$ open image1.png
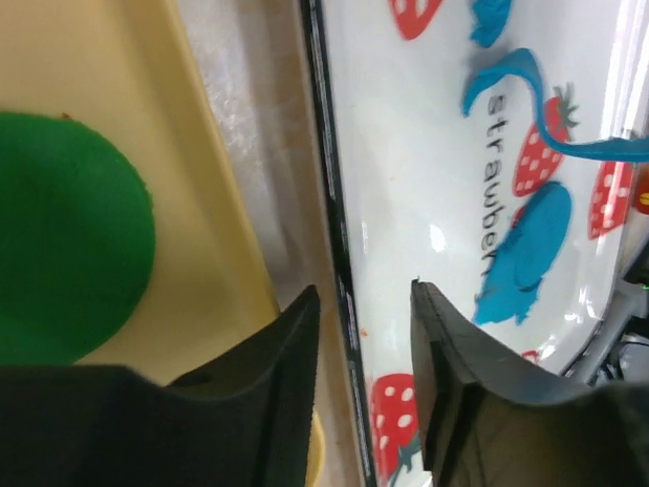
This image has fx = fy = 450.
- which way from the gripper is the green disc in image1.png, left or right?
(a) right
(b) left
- b
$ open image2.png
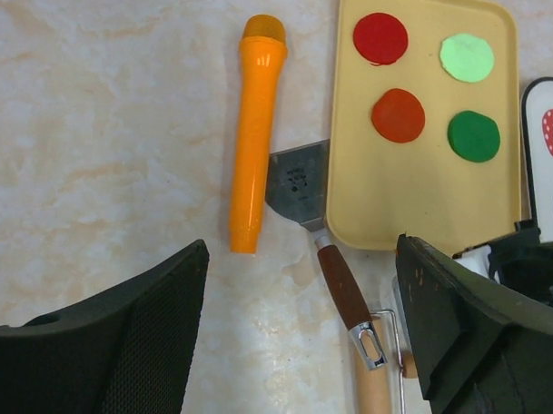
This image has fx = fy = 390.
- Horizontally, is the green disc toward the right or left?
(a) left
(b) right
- b
